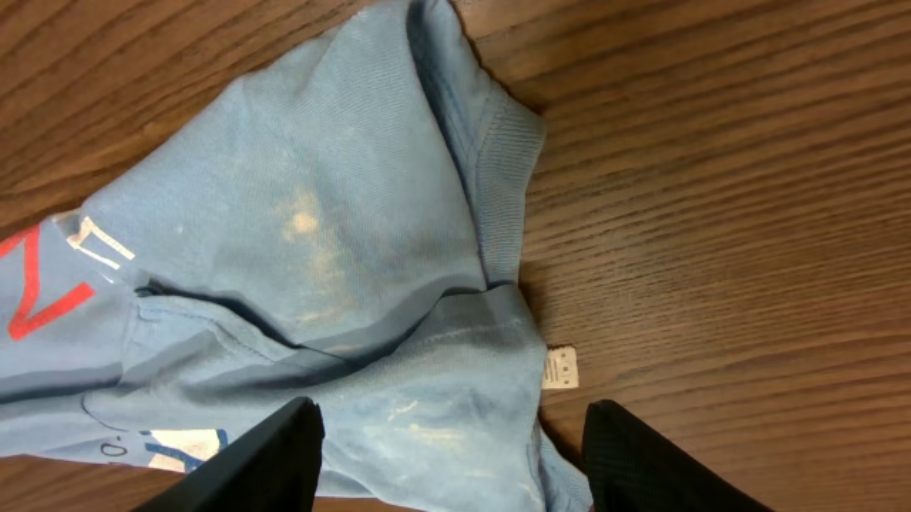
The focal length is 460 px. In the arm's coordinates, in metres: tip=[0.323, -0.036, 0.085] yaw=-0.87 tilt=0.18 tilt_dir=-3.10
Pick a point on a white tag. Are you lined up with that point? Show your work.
White tag: pixel (561, 370)
Where the gripper would land: (481, 212)
Offset right in the picture ≈ 0.039 m
Offset up in the picture ≈ -0.078 m
Picture right, in the arm's axes = (cos(yaw), sin(yaw)) = (cos(-0.87), sin(-0.87)) = (0.645, -0.764)
Picture up, in the arm's axes = (-sin(yaw), cos(yaw)) = (0.764, 0.645)
Move = offset right · picture right + offset up · picture up = 0.039 · (0.645, -0.764) + (-0.078) · (0.764, 0.645) = (-0.034, -0.080) m
New position = tip + move = (0.323, -0.036) + (-0.034, -0.080) = (0.289, -0.116) m
Distance to move = √((-0.034)² + (-0.080)²) = 0.087 m
Lined up (within 0.02 m)? 0.087 ≥ 0.02, so no
